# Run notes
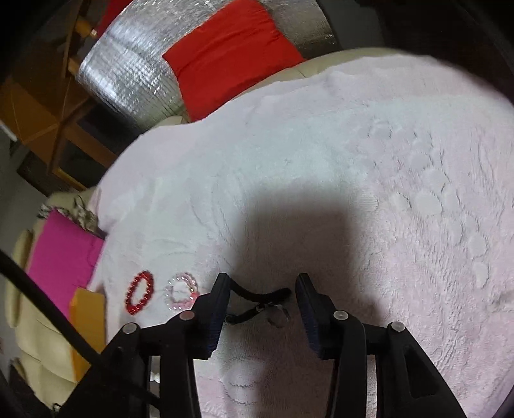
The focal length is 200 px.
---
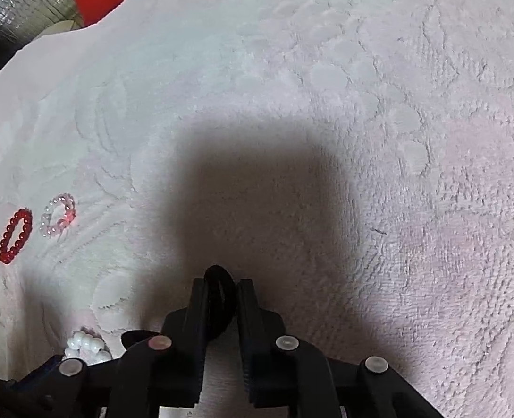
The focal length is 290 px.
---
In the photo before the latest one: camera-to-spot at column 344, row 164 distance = 14.5 centimeters.
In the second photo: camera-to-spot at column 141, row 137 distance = 18.4 centimeters.
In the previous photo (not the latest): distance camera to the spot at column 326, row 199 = 14.1 centimeters.
